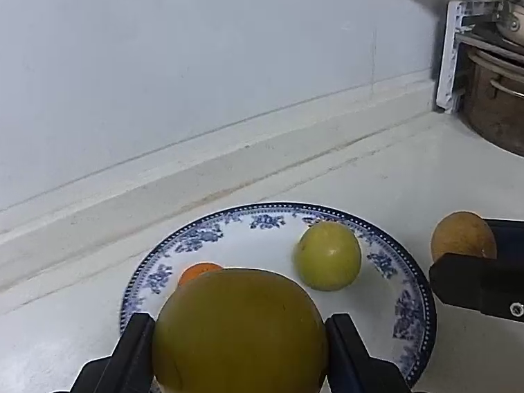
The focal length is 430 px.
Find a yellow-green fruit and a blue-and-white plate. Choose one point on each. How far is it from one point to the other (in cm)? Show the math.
Yellow-green fruit: at (238, 339), depth ~ 9.2 cm
Blue-and-white plate: at (388, 302), depth ~ 28.2 cm
Offset in the image plane ~ 11.1 cm
Depth offset = 28.2 - 9.2 = 19.0 cm
Total distance = sqrt(offset in the image plane**2 + depth offset**2) = sqrt(11.1**2 + 19.0**2) = 22.0 cm
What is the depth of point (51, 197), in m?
0.326
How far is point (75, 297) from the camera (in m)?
0.313
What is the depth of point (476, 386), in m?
0.225
